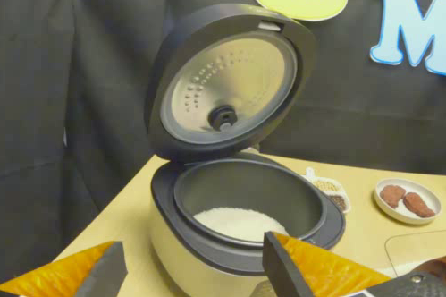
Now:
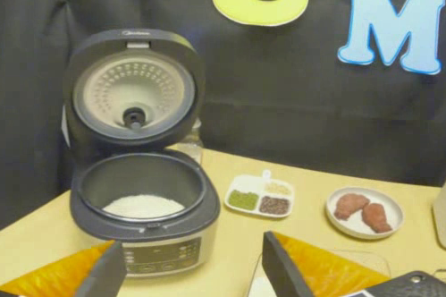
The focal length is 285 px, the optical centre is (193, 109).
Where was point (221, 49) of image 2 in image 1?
hidden
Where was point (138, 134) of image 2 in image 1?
[217, 137]
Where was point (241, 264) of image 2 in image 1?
hidden
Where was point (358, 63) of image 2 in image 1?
[388, 63]
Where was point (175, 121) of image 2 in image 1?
[259, 121]
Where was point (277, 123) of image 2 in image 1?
[311, 121]
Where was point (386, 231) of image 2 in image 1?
[430, 216]
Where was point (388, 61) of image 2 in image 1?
[414, 62]
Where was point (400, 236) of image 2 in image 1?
[438, 221]
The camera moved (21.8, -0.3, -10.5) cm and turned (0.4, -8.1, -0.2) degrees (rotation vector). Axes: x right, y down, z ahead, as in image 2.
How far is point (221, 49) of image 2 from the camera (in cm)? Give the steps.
Same point in image 1: hidden, so can't triangulate
Depth by eye ~ 89.7 cm
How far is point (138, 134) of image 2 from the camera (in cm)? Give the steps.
Same point in image 1: (217, 137)
Lens distortion: small
Without the rotation = (217, 137) rotated by (-0.4, 8.1, 0.2) degrees = (258, 140)
Shift in x = 258 - 138 = 120 px
Pixels from centre = 258 - 193 = 65 px
Depth = (focal length * move right - pixels from centre * move ahead) / shift = (285 * 21.8 - 65 * (-10.5)) / 120 = (6213 - (-682.5)) / 120 = 6895.5 / 120 = 57.5 cm
